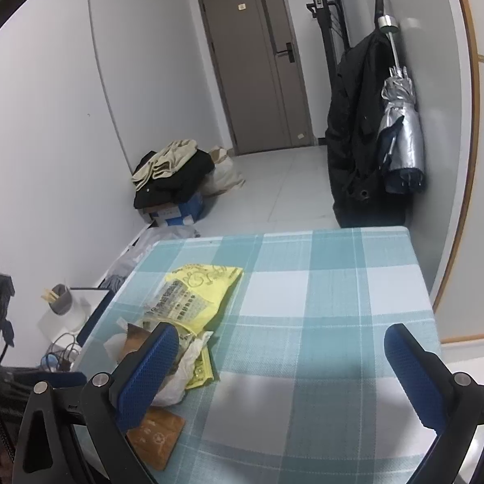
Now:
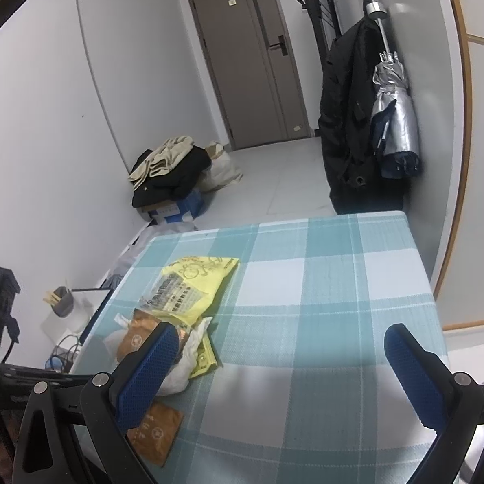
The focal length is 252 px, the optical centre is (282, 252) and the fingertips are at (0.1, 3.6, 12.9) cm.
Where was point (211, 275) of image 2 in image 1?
[216, 284]
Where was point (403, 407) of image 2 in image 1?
[402, 413]
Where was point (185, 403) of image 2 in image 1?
[187, 410]
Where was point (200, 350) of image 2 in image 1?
[198, 363]
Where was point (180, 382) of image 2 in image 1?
[175, 395]
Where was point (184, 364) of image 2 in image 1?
[180, 376]
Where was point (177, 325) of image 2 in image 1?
[181, 333]
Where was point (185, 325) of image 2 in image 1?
[190, 333]
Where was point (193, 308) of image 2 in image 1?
[198, 316]
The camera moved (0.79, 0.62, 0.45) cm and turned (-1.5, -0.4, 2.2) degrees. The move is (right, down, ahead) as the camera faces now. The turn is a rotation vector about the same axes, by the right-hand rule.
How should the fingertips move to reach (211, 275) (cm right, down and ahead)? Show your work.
Same point in image 1: (216, 284)
Lens distortion: small
Corrected for the turn = (216, 284) rotated by (1.5, 0.4, -2.2) degrees = (219, 280)
Disparity in x = 219 - 211 = 8 px, too small to triangulate
Estimated depth ≈ 28.6 cm
Right of the camera ≈ -8.3 cm
Down from the camera ≈ 2.7 cm
From the fingertips = (right, down, depth) - fingertips = (-8.3, 2.7, 28.6) - (0.1, 3.6, 12.9) = (-8.4, -0.9, 15.7) cm
Would closing now pinch that exact spot? no
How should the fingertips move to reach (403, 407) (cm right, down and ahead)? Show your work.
Same point in image 1: (402, 413)
Lens distortion: too large to triangulate
Estimated depth ≈ 14.9 cm
Right of the camera ≈ 9.3 cm
Down from the camera ≈ 11.8 cm
From the fingertips = (right, down, depth) - fingertips = (9.3, 11.8, 14.9) - (0.1, 3.6, 12.9) = (9.2, 8.2, 2.0) cm
Would closing now pinch that exact spot? no
